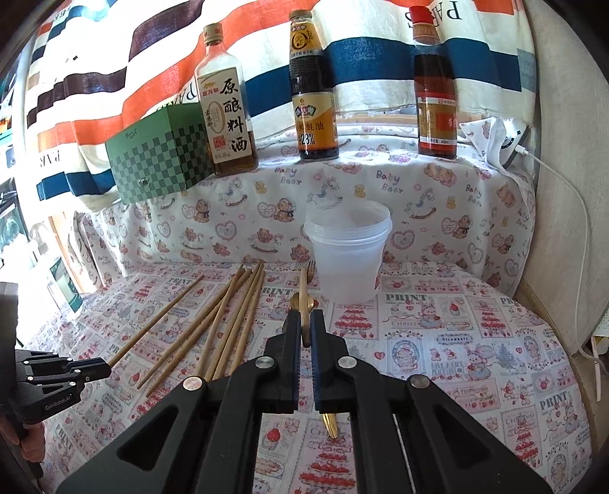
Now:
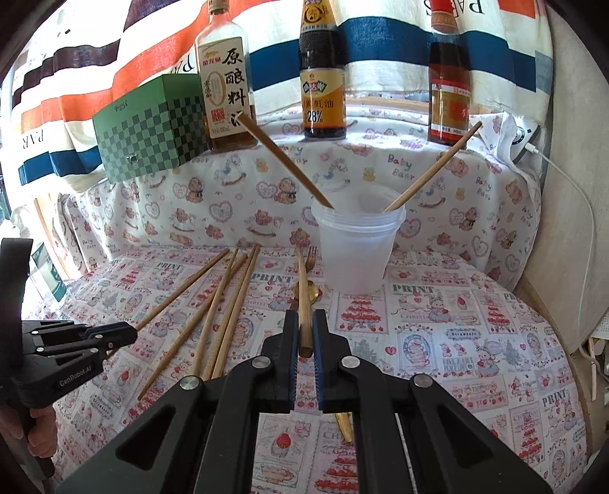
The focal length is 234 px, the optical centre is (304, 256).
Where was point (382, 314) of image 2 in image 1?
[373, 321]
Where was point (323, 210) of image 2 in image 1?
[313, 227]
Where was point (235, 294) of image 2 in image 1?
[238, 305]
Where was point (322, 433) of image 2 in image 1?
[309, 429]
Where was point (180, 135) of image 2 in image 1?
[186, 160]
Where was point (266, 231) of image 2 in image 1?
[268, 247]
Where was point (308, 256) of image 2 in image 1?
[308, 270]
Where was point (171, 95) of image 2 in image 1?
[176, 124]
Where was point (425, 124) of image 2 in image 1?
[416, 136]
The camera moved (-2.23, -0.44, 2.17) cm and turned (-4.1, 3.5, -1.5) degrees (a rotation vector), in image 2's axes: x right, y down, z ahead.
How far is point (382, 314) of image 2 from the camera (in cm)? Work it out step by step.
In image 1: (373, 321)
Lens distortion: small
Without the rotation = (373, 321) rotated by (4.1, -3.5, 1.5) degrees = (355, 304)
Disparity in x = 355 - 382 = -27 px
Pixels from centre = 355 - 304 = 51 px
Depth = (focal length * move right - pixels from centre * move ahead) / disparity = (234 * (-2.23) - 51 * 2.17) / (-27) = (-521.82 - 110.67) / (-27) = -632.49 / (-27) = 23.4 cm
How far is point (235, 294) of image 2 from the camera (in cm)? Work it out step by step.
In image 1: (238, 305)
Lens distortion: small
Without the rotation = (238, 305) rotated by (4.1, -3.5, 1.5) degrees = (222, 287)
Disparity in x = 222 - 235 = -13 px
Pixels from centre = 222 - 304 = -82 px
Depth = (focal length * move right - pixels from centre * move ahead) / disparity = (234 * (-2.23) - (-82) * 2.17) / (-13) = (-521.82 - (-177.94)) / (-13) = -343.88 / (-13) = 26.5 cm
